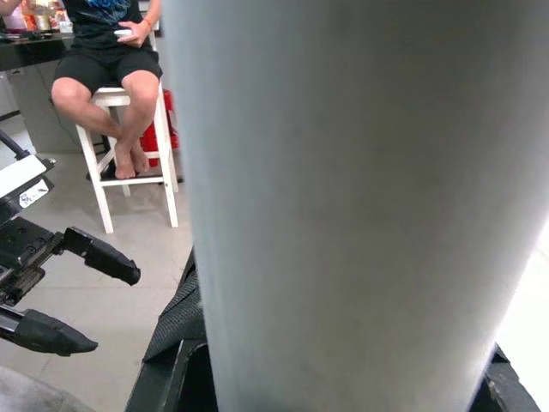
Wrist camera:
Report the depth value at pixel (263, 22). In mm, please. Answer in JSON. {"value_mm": 44}
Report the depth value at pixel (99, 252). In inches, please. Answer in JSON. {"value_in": 11.9}
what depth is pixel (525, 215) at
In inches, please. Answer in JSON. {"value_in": 2.0}
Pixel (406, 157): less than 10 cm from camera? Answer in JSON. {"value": true}
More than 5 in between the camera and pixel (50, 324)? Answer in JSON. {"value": true}
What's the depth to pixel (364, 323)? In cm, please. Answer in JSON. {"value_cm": 5.4}
